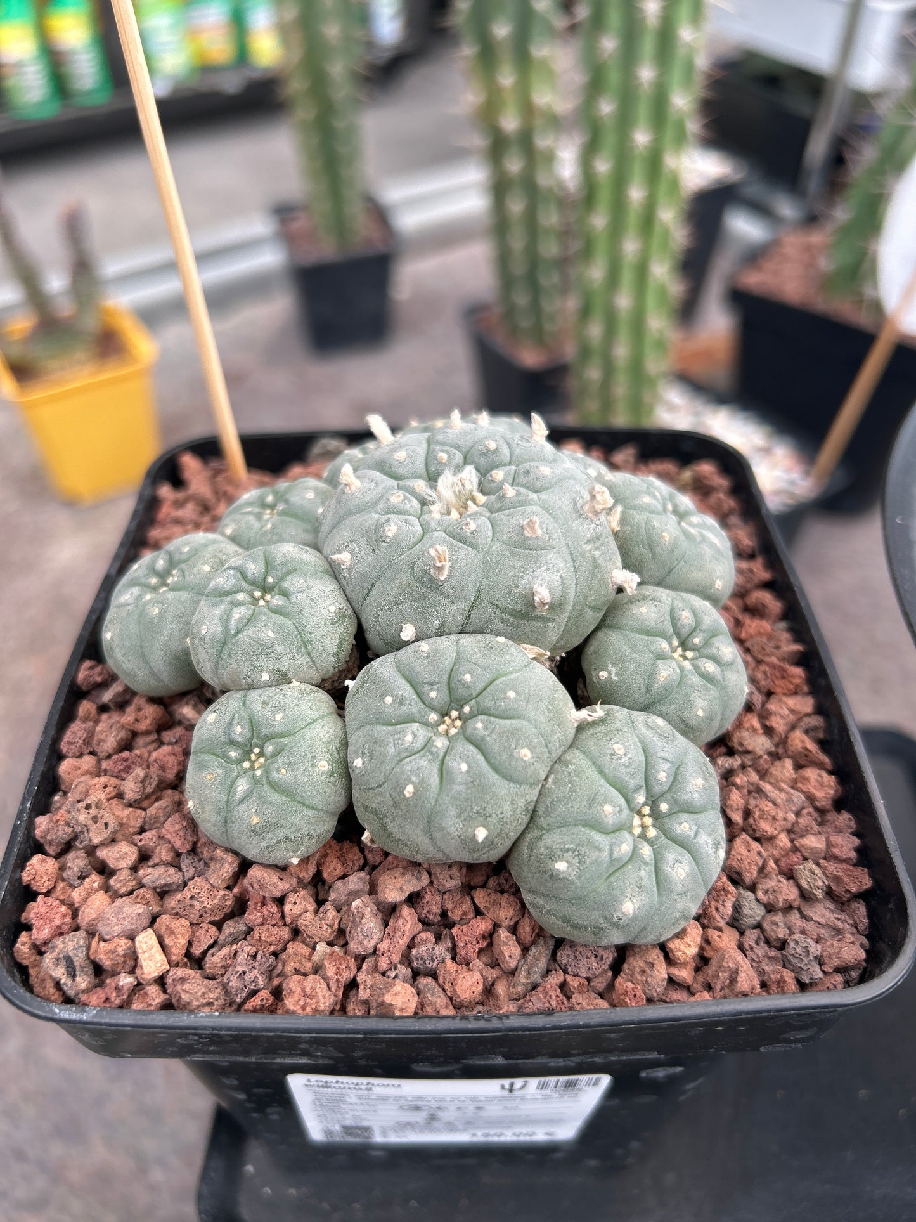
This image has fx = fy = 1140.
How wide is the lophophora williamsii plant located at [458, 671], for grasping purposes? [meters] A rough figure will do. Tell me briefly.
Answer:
About 0.12 meters across.
